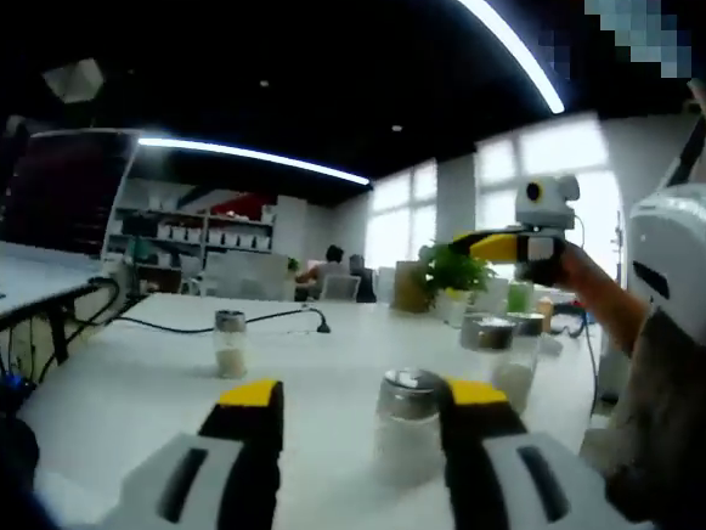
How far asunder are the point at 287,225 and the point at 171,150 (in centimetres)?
301.3

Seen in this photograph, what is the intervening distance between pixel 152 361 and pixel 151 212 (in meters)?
5.124

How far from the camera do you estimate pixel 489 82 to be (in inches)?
74.27

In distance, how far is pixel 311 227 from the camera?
5.624 metres

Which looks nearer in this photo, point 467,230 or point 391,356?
point 391,356

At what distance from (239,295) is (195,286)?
1.281m

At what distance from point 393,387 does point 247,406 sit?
113 millimetres

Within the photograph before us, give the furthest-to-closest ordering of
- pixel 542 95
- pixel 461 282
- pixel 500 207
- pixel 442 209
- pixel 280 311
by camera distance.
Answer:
pixel 442 209 → pixel 500 207 → pixel 542 95 → pixel 461 282 → pixel 280 311

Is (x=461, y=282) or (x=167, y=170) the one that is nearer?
(x=461, y=282)

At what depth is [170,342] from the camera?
38.4cm

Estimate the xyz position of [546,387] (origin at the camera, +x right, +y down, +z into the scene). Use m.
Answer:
(0.328, 0.208, 0.302)

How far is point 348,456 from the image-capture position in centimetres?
18.1

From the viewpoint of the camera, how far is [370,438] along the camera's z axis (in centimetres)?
21.4

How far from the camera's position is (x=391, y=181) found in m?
4.256

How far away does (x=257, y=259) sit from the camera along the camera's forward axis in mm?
1629

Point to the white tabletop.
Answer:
[150,383]

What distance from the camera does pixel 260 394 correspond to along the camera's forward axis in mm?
88

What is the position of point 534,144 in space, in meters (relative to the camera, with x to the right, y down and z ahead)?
(2.004, -1.369, 2.066)
